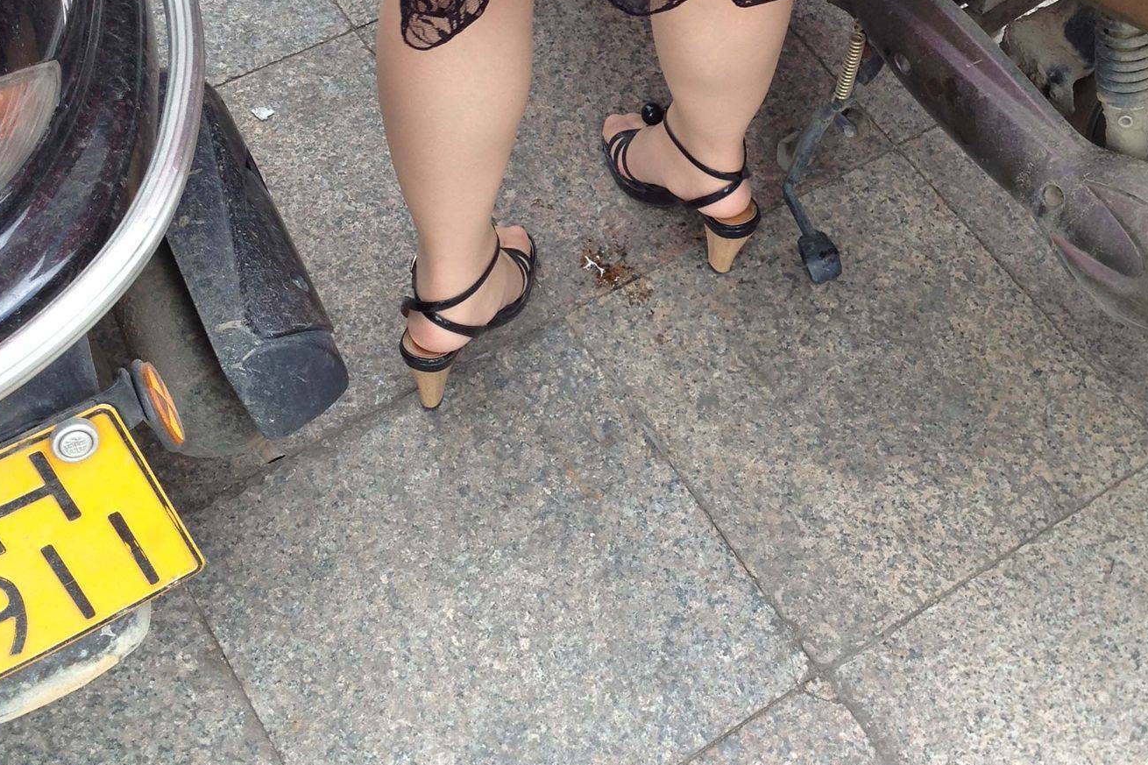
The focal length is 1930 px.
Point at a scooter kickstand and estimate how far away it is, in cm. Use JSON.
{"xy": [805, 153], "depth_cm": 196.5}
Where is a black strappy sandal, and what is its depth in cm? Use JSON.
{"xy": [433, 314], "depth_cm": 177.9}
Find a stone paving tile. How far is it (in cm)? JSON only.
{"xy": [485, 630], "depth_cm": 170.6}
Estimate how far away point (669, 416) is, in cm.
185.8
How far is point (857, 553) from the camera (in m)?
1.78
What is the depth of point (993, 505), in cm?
183.2
